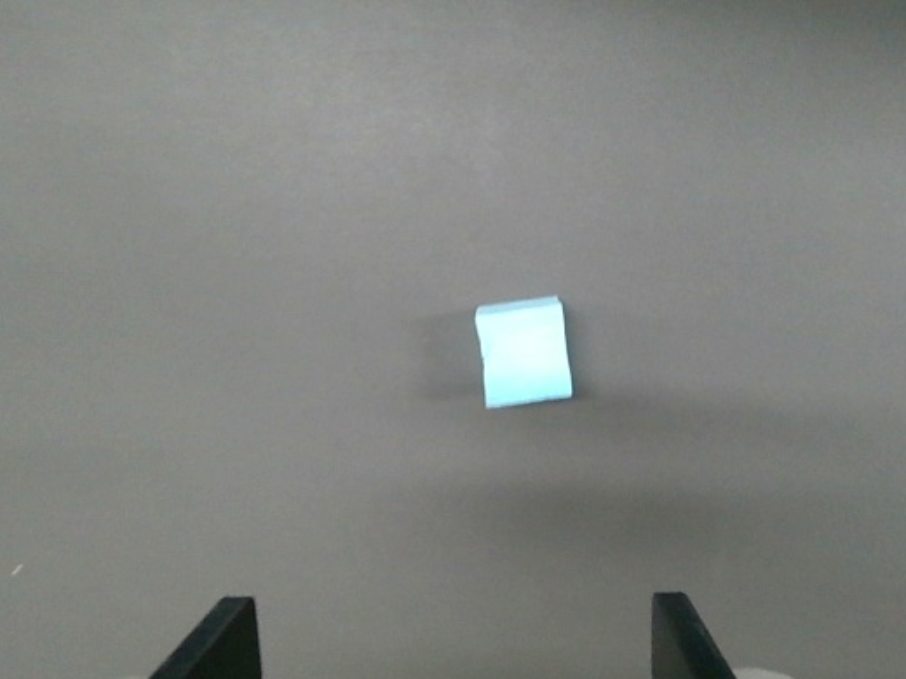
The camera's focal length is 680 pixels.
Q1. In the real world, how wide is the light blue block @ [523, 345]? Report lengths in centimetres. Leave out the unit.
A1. 5.5

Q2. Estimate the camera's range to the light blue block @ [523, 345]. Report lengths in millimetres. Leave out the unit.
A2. 451

